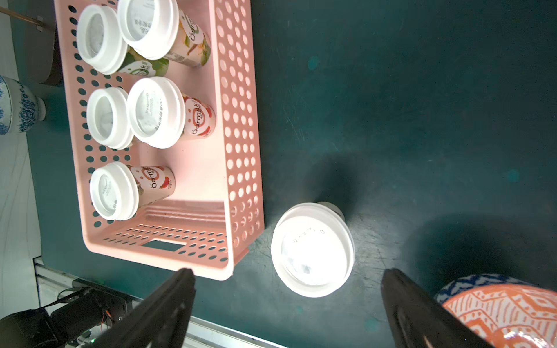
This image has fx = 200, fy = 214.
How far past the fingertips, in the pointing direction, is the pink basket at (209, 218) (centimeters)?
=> 17.0 cm or so.
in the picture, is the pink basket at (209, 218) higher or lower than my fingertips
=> In the picture, the pink basket at (209, 218) appears higher than the fingertips.
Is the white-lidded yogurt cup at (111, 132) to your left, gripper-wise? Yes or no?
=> yes
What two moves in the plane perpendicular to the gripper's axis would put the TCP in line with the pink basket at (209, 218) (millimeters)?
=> Go 112 mm to the left and 104 mm down.
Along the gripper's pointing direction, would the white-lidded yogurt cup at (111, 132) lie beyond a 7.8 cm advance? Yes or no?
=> yes
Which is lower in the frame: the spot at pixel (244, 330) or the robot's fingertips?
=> In the frame, the spot at pixel (244, 330) appears lower than the robot's fingertips.
